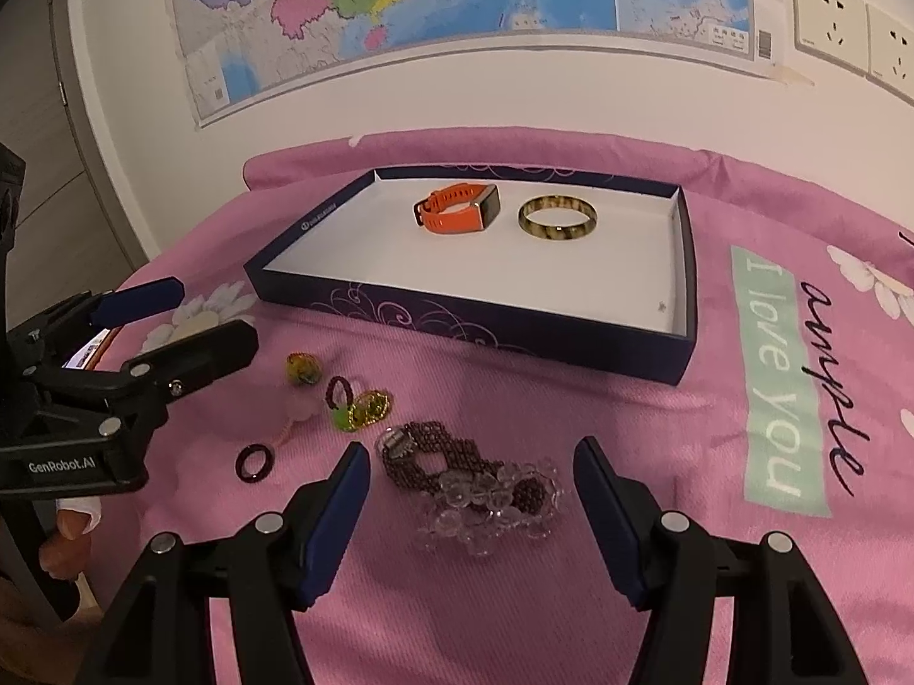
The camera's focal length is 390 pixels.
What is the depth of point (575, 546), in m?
0.127
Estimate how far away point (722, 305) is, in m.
0.203
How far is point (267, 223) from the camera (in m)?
0.380
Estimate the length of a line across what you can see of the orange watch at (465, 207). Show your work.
Real span ≈ 6.8 cm
Edge pixels: (414, 212), (499, 204)
Apparent span = √((499 − 414)² + (212 − 204)²) = 85 px
